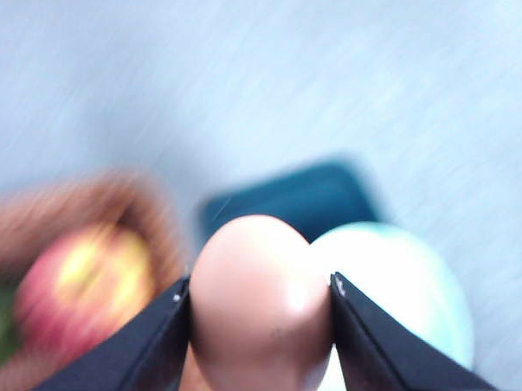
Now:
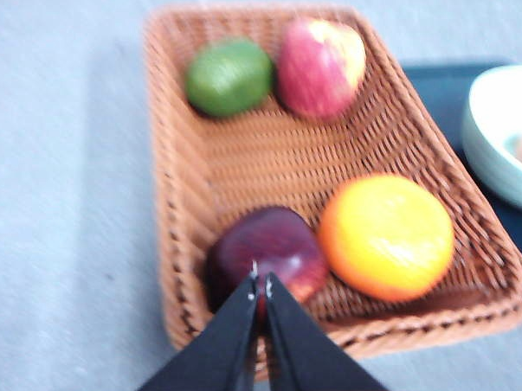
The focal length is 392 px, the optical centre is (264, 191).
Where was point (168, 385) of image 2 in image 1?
on the gripper
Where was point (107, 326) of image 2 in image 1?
out of view
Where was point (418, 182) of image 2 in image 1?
out of view
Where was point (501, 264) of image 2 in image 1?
out of view
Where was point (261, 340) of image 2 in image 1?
on the gripper
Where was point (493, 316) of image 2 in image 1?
out of view
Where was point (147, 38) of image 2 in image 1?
out of view
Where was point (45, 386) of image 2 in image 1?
out of view
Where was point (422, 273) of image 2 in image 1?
out of view
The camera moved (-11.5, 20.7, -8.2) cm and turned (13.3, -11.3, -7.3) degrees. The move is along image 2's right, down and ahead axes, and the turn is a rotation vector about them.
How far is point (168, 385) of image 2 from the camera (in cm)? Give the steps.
Same point in image 1: it moves with the camera, so can't triangulate
Depth ≈ 7.1 cm
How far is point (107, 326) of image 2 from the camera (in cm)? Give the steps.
Same point in image 1: out of view, so can't triangulate
Depth ≈ 23.9 cm
